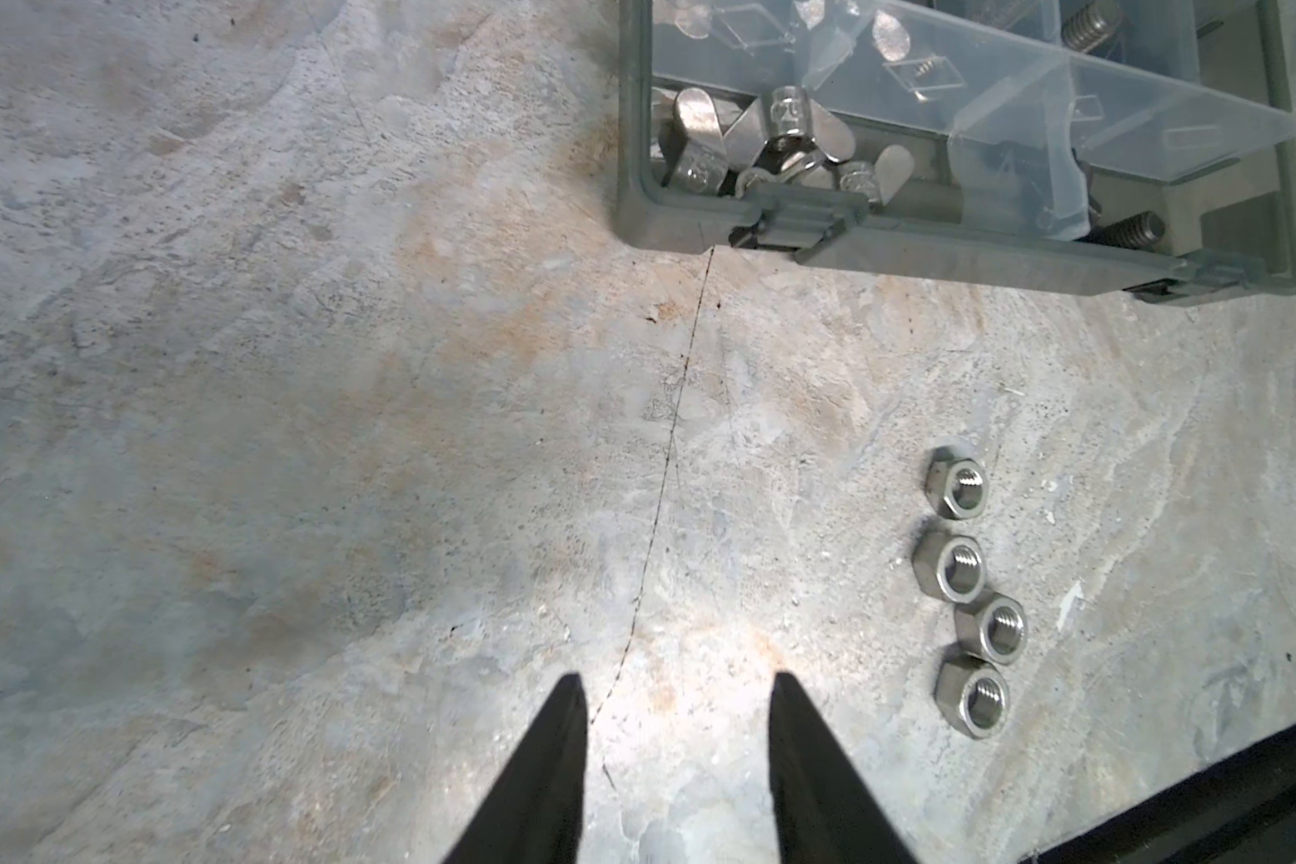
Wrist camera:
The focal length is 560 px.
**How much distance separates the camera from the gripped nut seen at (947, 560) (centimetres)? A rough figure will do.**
22 centimetres

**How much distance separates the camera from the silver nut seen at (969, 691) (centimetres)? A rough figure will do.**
21 centimetres

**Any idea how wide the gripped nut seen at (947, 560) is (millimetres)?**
29 millimetres

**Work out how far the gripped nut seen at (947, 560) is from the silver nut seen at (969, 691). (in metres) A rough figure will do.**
0.04 metres

